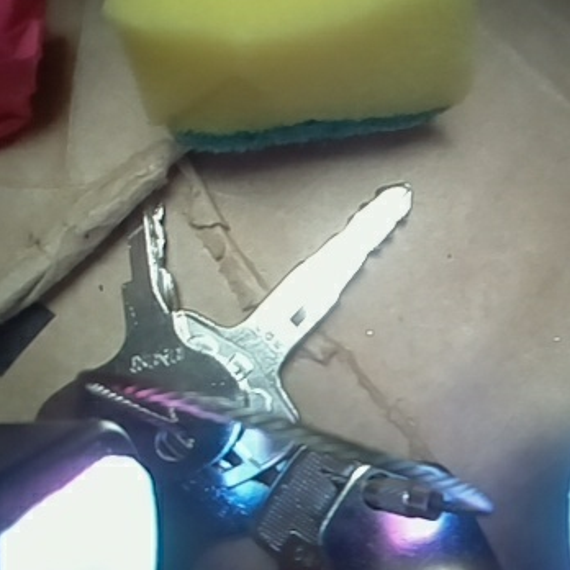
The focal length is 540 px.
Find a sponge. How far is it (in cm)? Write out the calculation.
Position in the image: (289, 2)
Edges: (105, 7), (474, 7)
Span in pixels = 474 - 105 = 369 px
Real span: about 4.6 cm
Distance from the camera = focal length * real span / span in pixels = 540 * 4.6 / 369 = 6.7 cm
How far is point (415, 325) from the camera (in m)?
0.088
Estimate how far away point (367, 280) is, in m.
0.090
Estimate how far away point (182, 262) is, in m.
0.089
